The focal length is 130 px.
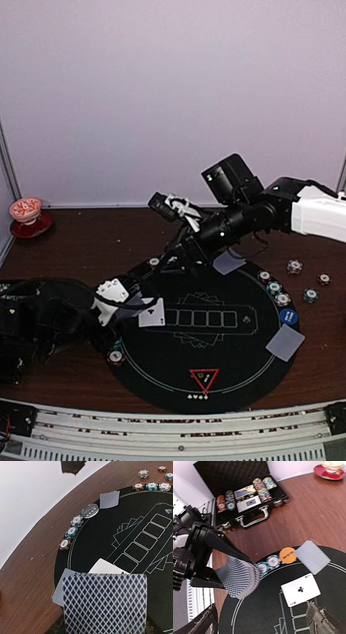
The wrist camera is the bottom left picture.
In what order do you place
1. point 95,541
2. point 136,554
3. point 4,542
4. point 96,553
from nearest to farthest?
point 136,554, point 96,553, point 95,541, point 4,542

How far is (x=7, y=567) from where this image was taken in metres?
0.487

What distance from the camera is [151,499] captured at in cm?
31.9

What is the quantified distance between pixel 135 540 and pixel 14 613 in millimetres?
415

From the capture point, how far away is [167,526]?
24.9cm

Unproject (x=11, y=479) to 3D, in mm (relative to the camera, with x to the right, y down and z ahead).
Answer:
(-329, -285, 429)

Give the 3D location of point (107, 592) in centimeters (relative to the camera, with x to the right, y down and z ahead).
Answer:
(1.3, 2.9, 7.7)

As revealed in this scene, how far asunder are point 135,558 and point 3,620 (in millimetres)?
475

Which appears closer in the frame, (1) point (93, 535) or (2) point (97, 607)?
(2) point (97, 607)

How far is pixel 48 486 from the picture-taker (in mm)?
539

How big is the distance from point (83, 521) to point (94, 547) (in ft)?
0.384

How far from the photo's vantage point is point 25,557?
450 millimetres

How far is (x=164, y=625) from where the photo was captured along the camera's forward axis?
0.502 feet

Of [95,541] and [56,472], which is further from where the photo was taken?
[56,472]

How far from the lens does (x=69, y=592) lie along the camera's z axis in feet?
0.260

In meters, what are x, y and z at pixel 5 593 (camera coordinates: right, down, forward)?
(-0.318, 0.169, 0.401)

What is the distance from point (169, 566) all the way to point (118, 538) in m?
0.135

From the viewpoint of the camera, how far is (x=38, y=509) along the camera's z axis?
559mm

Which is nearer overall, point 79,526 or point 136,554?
point 136,554

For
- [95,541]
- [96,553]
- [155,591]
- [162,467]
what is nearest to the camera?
[155,591]

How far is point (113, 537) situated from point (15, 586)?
14.59 inches

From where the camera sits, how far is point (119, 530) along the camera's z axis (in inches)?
12.06

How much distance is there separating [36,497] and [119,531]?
0.433 meters
